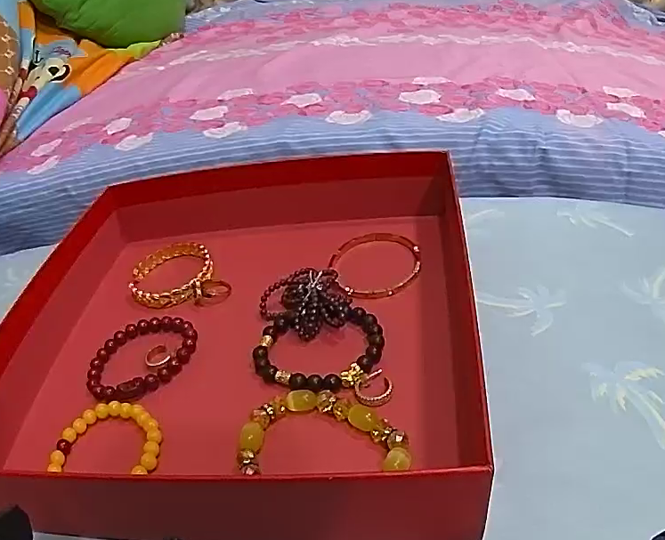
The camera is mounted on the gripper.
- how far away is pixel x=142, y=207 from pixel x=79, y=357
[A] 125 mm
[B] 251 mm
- [A] 125 mm
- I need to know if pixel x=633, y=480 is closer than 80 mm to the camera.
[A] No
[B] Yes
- [A] No
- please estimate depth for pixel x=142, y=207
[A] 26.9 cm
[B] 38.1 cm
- [B] 38.1 cm
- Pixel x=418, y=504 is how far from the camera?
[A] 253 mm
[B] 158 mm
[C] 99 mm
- [B] 158 mm
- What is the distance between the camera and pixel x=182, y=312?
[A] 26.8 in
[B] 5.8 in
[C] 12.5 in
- [C] 12.5 in
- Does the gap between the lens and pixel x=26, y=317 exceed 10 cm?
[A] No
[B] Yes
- [B] Yes
